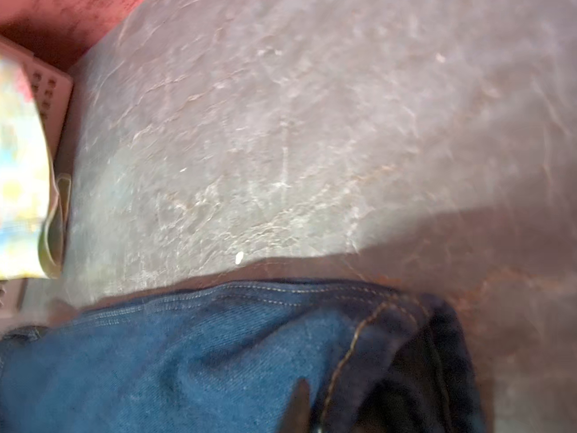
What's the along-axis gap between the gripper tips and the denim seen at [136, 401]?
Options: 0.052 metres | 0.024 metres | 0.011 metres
0.052 metres

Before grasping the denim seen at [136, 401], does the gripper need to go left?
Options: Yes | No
Yes

